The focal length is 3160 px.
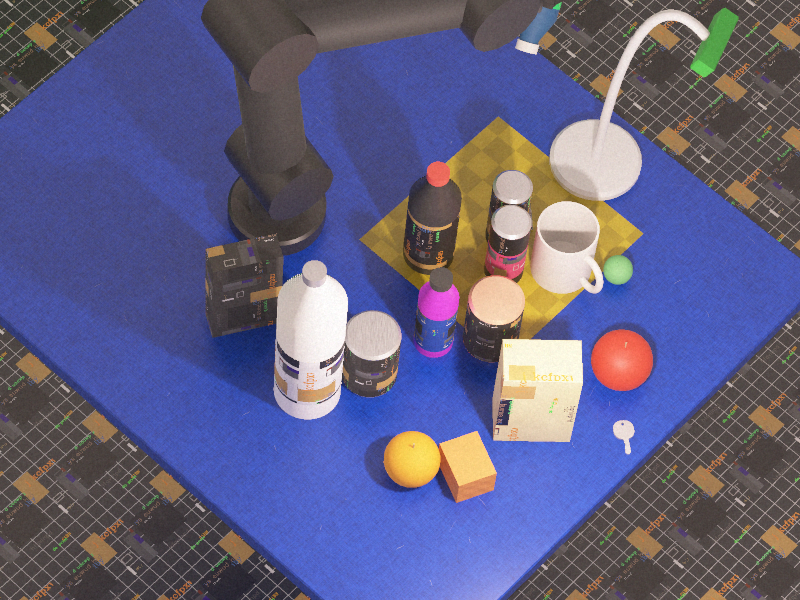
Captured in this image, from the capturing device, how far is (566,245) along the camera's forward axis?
4.272 m

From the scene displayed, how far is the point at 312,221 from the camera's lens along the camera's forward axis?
166.65 inches

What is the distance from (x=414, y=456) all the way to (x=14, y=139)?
2.432 feet

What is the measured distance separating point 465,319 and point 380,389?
0.477ft

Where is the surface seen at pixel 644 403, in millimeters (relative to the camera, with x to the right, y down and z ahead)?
(322, 136, 4164)

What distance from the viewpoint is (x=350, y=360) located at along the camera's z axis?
4.079 metres

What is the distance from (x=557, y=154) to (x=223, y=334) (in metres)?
0.532

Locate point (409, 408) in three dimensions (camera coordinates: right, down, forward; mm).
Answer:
(12, 142, 4141)

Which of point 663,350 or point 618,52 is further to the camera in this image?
point 618,52

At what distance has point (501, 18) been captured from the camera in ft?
12.834

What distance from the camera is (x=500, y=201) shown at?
415.7cm

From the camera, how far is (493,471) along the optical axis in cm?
404.7

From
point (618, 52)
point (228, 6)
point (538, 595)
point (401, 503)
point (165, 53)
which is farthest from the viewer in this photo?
point (618, 52)

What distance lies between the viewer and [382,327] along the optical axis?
160.34 inches

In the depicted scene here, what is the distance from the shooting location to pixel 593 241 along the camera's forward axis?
421.1 centimetres

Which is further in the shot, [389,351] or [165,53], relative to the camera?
[165,53]

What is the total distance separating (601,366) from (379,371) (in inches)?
11.51
